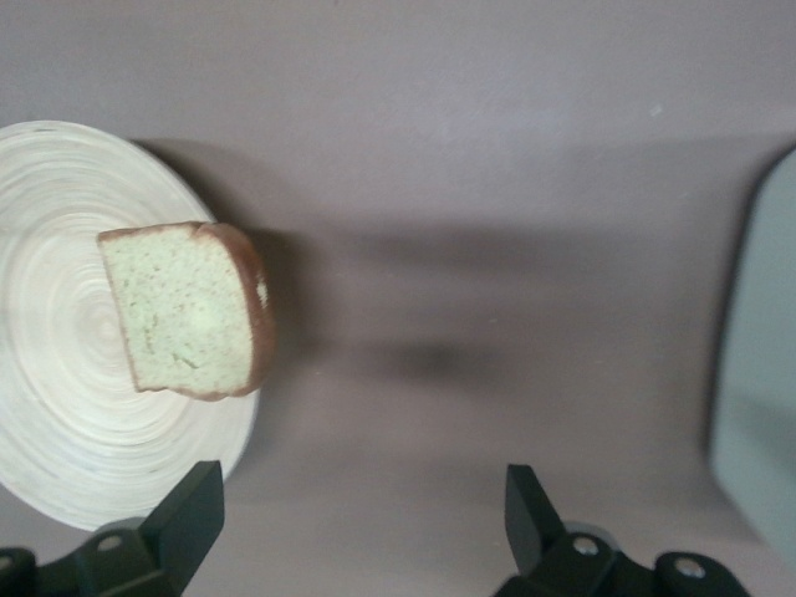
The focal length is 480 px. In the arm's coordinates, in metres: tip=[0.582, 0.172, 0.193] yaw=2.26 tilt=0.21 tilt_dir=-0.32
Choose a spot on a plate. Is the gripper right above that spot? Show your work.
Plate: pixel (95, 450)
Where the gripper would land: (429, 323)
Gap right in the picture ~ -0.288 m
Gap up in the picture ~ -0.119 m
Picture right, in the arm's axes = (cos(yaw), sin(yaw)) = (cos(2.26), sin(2.26)) = (-0.636, 0.772)
Picture up, in the arm's axes = (-sin(yaw), cos(yaw)) = (-0.772, -0.636)
Move = gap right * picture right + gap up * picture up = -0.288 * (-0.636, 0.772) + (-0.119) * (-0.772, -0.636) = (0.275, -0.147) m
Target = tip + move = (0.582, 0.172) + (0.275, -0.147) = (0.857, 0.025) m
Distance to move = sqrt(0.275**2 + (-0.147)**2) = 0.312 m
Lined up (within 0.02 m)? 0.312 >= 0.02, so no
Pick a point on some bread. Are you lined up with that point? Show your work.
Bread: pixel (189, 289)
Where the gripper would land: (429, 323)
Gap right in the picture ~ -0.140 m
Gap up in the picture ~ 0.038 m
Picture right, in the arm's axes = (cos(yaw), sin(yaw)) = (cos(2.26), sin(2.26)) = (-0.636, 0.772)
Picture up, in the arm's axes = (-sin(yaw), cos(yaw)) = (-0.772, -0.636)
Move = gap right * picture right + gap up * picture up = -0.140 * (-0.636, 0.772) + 0.038 * (-0.772, -0.636) = (0.060, -0.132) m
Target = tip + move = (0.582, 0.172) + (0.060, -0.132) = (0.642, 0.040) m
Distance to move = sqrt(0.060**2 + (-0.132)**2) = 0.145 m
Lined up (within 0.02 m)? 0.145 >= 0.02, so no
